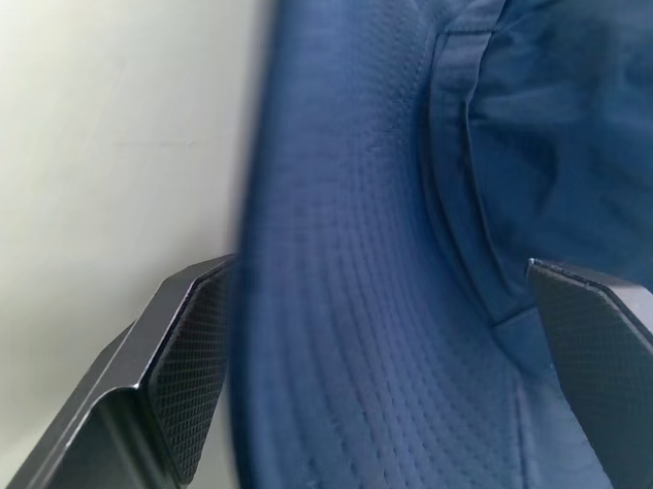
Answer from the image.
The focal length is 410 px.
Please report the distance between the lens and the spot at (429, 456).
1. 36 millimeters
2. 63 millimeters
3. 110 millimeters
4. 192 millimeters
3
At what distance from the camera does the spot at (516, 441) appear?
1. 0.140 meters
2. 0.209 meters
1
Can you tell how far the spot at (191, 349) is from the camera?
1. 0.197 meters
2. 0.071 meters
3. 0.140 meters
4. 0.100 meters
2
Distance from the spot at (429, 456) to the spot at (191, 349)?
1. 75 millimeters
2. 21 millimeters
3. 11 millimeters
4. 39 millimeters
1
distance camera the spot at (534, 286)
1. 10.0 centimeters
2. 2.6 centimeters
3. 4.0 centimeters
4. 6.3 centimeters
1
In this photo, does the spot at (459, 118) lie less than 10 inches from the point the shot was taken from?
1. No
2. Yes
2
